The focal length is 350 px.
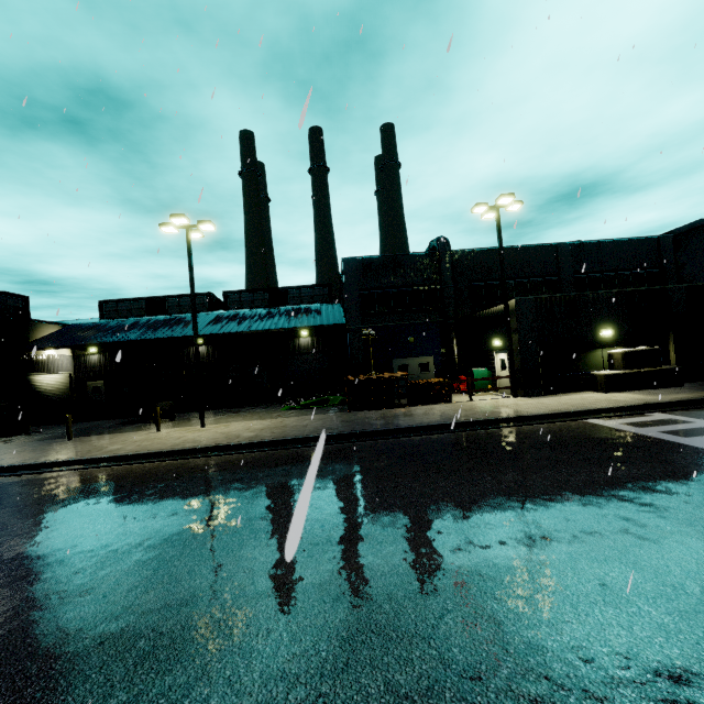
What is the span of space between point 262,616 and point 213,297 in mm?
35317

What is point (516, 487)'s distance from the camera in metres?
7.12

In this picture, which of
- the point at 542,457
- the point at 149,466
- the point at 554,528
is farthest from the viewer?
the point at 149,466

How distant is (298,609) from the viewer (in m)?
4.11

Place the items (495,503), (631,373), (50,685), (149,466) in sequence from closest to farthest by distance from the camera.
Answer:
1. (50,685)
2. (495,503)
3. (149,466)
4. (631,373)

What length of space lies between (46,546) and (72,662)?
3765mm

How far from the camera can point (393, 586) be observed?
437 cm

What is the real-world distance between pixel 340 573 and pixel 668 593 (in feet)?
12.3

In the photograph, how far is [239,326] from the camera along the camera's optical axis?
90.4 feet

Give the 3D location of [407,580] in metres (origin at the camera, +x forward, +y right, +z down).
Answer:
(4.48, 0.71, 2.90)

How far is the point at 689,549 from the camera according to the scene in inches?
182

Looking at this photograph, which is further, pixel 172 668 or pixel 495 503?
pixel 495 503

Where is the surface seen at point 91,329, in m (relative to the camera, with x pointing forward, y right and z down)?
(29.27, -21.63, -1.87)

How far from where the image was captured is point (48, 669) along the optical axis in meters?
3.55

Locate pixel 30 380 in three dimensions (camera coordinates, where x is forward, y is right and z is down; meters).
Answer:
(26.94, -24.62, 2.15)

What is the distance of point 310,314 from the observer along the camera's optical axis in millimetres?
29719

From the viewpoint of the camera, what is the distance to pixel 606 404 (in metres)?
14.0

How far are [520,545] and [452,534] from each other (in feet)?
3.18

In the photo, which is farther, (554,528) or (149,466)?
(149,466)

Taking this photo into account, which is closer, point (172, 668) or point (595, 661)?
point (595, 661)

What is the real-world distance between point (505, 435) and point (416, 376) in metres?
14.1

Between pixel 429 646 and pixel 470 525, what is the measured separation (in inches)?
102

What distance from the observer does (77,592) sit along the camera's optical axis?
4828 mm
